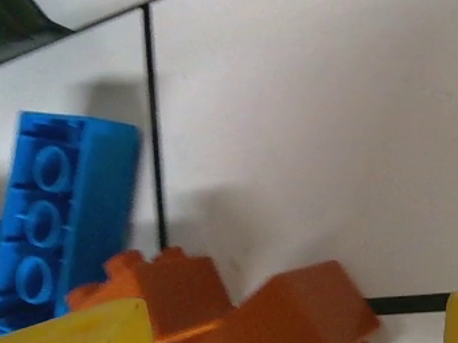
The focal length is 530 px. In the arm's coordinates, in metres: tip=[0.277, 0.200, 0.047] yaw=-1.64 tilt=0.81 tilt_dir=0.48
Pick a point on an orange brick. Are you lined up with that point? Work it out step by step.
Orange brick: pixel (284, 339)
Spot straight below the gripper: (316, 319)
Offset right in the image ≈ -0.006 m
Offset up in the image ≈ -0.003 m
Image right, in the arm's axes = (cos(yaw), sin(yaw)) = (cos(-1.64), sin(-1.64)) = (-0.069, -0.998)
Image up, in the arm's axes = (-sin(yaw), cos(yaw)) = (0.998, -0.069)
Move = offset right × image right + offset up × image up = -0.006 × (-0.069, -0.998) + (-0.003) × (0.998, -0.069) = (-0.003, 0.006) m
Target = tip + move = (0.277, 0.200) + (-0.003, 0.006) = (0.274, 0.206) m
Distance to move = √((-0.003)² + 0.006²) = 0.007 m
Lined up (within 0.02 m)? 0.007 < 0.02, so yes
